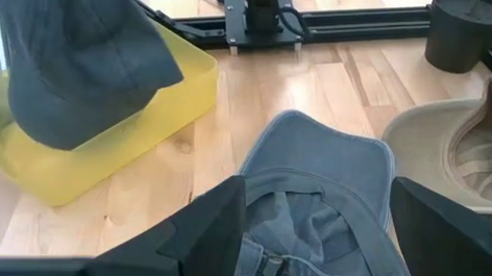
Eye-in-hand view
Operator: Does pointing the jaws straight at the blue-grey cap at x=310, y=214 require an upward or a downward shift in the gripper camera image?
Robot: down
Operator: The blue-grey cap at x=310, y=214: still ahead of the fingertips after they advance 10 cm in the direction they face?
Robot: yes
